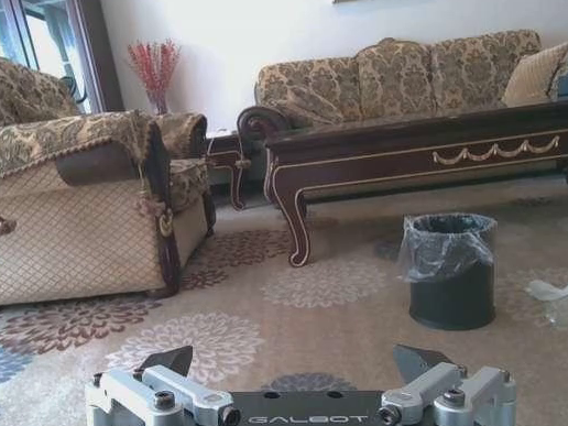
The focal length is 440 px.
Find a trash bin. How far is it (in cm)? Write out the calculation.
Location: (447, 253)
Edges: (401, 271), (493, 272)
Size in the image = sqrt((493 - 401)^2 + (272 - 271)^2) = 92 px
True size: about 22.5 cm
Depth = focal length * true size / size in the image = 440 * 22.5 / 92 = 107.6 cm
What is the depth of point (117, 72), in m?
3.488
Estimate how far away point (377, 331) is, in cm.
117.6
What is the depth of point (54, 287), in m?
1.579
